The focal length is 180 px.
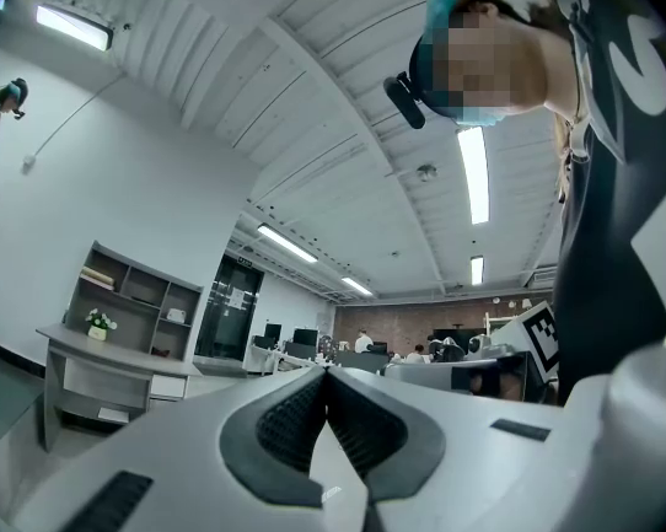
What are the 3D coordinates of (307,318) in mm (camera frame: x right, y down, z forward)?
(-784, 1657, 5592)

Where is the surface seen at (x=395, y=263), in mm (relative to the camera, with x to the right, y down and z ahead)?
(1342, -61, 3910)

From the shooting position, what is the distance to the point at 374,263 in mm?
4046

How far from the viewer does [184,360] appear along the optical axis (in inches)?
41.95

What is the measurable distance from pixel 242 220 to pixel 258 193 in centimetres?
81.0

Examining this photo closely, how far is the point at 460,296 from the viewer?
175.17 inches

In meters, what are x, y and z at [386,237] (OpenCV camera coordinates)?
(0.933, -0.498, 3.169)

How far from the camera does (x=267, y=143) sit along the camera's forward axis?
6.013ft

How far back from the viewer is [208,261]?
1483 mm

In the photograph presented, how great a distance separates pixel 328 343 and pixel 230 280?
293.5cm

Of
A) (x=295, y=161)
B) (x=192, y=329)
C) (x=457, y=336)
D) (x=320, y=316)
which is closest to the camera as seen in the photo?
(x=192, y=329)

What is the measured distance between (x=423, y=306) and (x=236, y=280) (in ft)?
16.92

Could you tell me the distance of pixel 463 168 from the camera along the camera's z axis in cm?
176.4

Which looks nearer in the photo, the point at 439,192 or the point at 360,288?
the point at 439,192

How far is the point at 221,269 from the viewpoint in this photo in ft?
13.51

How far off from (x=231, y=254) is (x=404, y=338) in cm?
517.4

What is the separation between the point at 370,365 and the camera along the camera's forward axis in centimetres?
230.7

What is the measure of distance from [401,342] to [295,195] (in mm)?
4659

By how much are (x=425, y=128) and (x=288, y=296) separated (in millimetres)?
4964

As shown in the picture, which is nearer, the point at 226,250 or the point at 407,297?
the point at 226,250

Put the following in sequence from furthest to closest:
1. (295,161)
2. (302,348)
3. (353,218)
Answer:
(302,348) → (353,218) → (295,161)

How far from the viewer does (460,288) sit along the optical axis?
4.49m

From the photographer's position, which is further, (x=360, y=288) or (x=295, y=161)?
(x=360, y=288)
